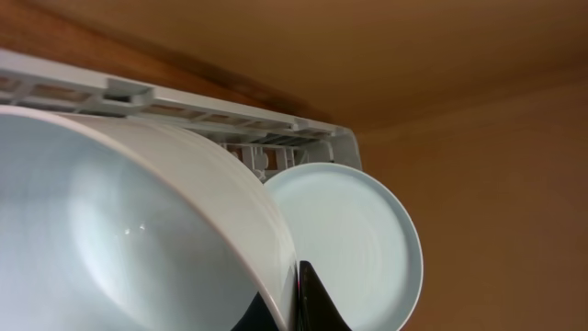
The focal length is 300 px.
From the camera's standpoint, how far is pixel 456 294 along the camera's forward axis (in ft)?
1.613

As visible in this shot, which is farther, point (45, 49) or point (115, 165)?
point (45, 49)

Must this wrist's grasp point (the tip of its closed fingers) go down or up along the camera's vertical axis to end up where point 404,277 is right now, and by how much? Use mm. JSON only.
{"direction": "down", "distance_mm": 68}

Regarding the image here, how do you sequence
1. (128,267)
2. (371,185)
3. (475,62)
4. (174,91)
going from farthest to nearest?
(475,62)
(371,185)
(174,91)
(128,267)

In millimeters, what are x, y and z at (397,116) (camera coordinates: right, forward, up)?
(192, 536, 87)

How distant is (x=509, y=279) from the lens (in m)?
0.455

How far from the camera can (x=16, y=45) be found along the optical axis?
22.4cm

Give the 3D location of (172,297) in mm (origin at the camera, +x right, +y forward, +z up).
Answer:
(-54, 136, -61)

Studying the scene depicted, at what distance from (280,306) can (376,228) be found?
23.1 cm

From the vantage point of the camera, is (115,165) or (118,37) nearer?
(115,165)

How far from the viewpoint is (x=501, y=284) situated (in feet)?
1.508

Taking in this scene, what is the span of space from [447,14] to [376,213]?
0.206 meters

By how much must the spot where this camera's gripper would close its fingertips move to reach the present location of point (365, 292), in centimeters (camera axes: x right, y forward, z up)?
(6.9, 17.9, -8.3)

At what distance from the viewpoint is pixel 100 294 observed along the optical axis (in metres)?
0.128

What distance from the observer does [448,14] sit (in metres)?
0.288

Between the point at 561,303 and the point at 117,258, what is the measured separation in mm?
564

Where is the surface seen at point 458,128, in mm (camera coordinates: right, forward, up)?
(294, 519, 63)

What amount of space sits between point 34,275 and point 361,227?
0.233m

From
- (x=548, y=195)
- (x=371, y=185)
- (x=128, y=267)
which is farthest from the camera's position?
(x=548, y=195)

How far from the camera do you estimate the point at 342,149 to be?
44.1 centimetres

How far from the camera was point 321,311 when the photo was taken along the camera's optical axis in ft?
0.201

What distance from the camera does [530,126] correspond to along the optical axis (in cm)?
46.0

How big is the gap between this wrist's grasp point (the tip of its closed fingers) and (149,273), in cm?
7.7

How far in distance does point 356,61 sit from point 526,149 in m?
0.323

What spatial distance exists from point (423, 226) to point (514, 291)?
0.156 metres

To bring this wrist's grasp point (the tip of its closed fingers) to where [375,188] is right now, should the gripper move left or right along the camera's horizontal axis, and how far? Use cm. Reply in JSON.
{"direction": "right", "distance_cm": 7.8}

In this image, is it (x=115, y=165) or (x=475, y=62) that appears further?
(x=475, y=62)
